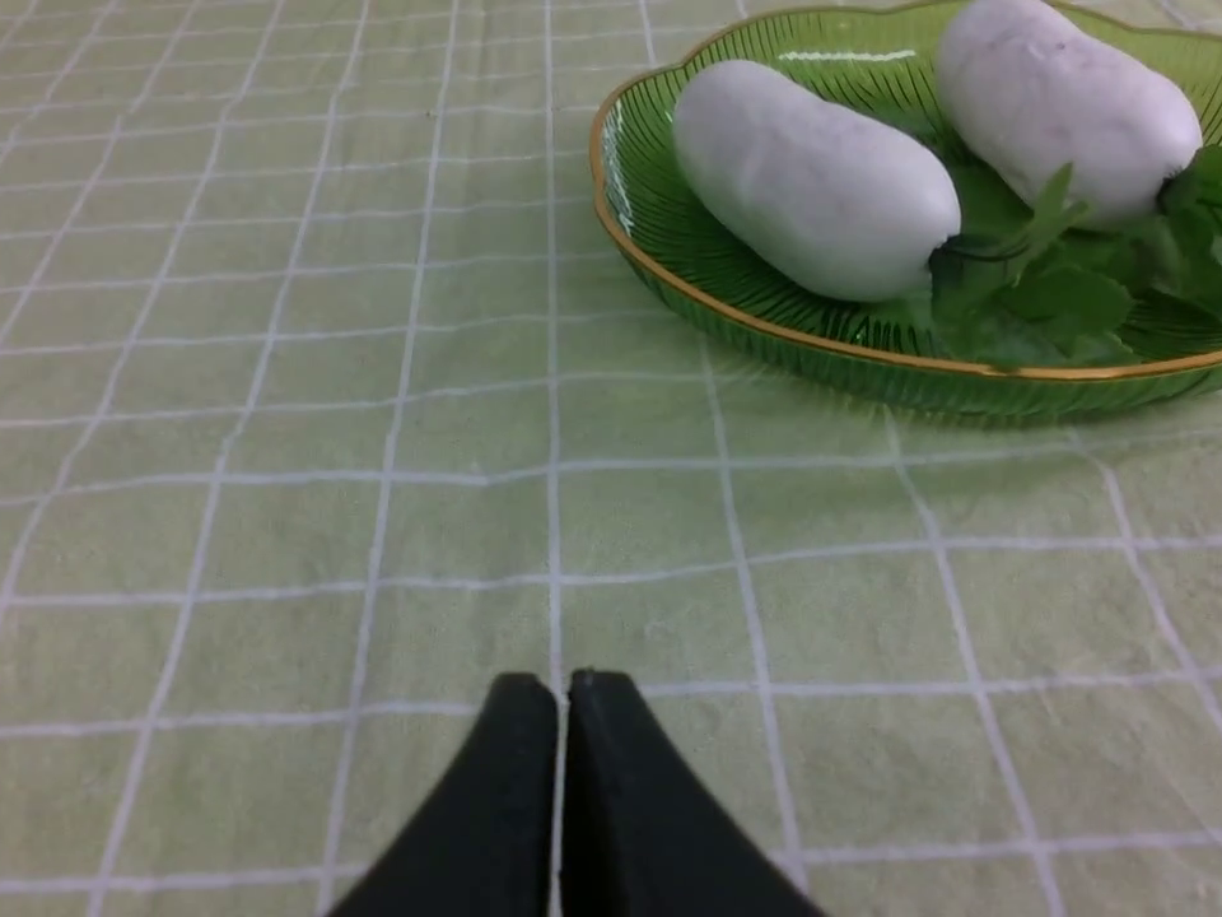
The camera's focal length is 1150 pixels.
Operator: Which side edge of the image, left or right, would the white radish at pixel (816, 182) reach if pushed sideways along the longest route out?
Robot: left
Operator: If x were measured leftward from the right edge, which of the white radish and the image centre would have the higher x, the object or the centre?
Robot: the centre
